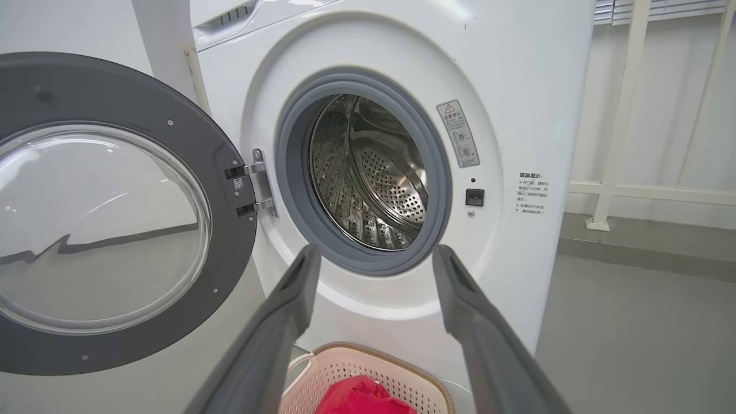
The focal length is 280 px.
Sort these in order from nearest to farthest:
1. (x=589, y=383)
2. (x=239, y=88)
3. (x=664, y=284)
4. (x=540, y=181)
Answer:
(x=540, y=181) < (x=239, y=88) < (x=589, y=383) < (x=664, y=284)

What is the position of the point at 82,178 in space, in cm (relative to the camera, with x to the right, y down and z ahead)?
(-38.3, -6.9, 37.6)

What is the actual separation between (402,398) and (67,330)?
1.799 ft

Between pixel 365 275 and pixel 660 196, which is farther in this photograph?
pixel 660 196

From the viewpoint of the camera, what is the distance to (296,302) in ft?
0.265

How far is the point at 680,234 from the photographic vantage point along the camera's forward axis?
0.961m

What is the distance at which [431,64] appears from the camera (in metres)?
0.323

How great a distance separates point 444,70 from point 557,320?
2.497ft

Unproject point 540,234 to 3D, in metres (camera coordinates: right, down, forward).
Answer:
(0.198, 0.006, 0.318)

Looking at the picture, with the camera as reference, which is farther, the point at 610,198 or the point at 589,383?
the point at 610,198

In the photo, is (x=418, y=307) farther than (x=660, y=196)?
No

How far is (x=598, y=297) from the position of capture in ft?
2.727

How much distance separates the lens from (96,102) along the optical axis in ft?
1.218

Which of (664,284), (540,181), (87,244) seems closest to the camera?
(540,181)

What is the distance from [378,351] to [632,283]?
2.924 ft

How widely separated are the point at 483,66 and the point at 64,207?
1.798ft

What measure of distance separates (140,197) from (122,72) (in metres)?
0.175

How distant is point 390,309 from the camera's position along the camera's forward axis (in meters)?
0.516

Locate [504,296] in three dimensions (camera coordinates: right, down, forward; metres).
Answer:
(0.182, 0.088, 0.369)

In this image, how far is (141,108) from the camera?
1.334 ft

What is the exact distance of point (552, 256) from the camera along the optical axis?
322 millimetres

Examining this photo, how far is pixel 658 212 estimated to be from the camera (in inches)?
41.77

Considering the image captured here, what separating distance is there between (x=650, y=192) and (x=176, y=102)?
1.405m
